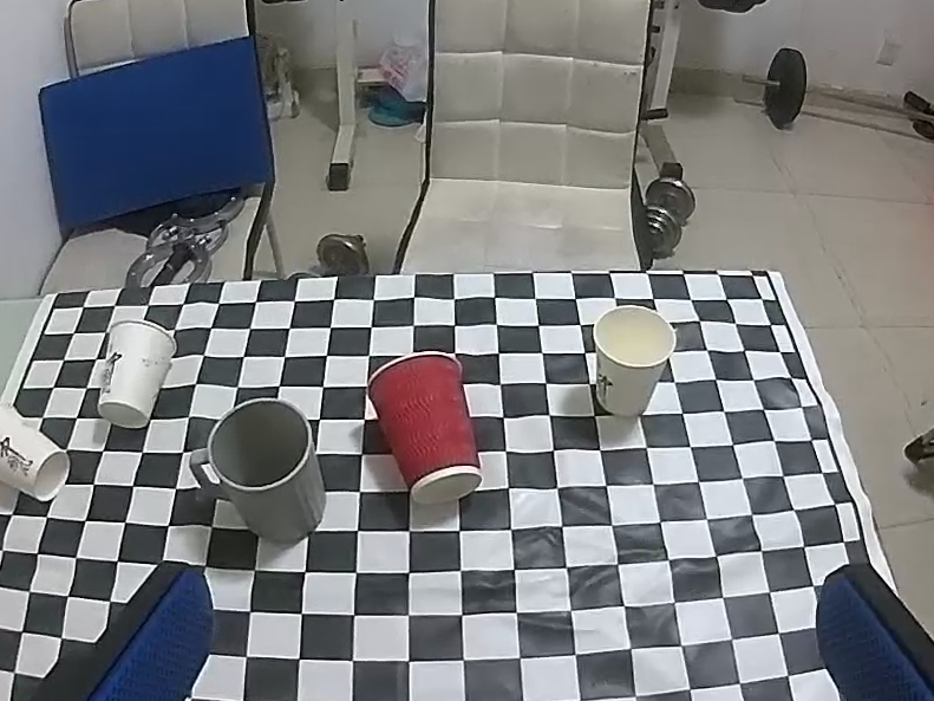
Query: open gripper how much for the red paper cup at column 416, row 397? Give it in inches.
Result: approximately 3 in
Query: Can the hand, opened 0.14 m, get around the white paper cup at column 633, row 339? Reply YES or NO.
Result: YES
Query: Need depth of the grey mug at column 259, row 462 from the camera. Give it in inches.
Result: approximately 23 in
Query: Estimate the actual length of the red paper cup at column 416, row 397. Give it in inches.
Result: approximately 5 in
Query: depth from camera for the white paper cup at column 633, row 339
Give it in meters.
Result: approximately 0.65 m
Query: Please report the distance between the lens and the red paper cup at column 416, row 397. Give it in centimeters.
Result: approximately 61 cm
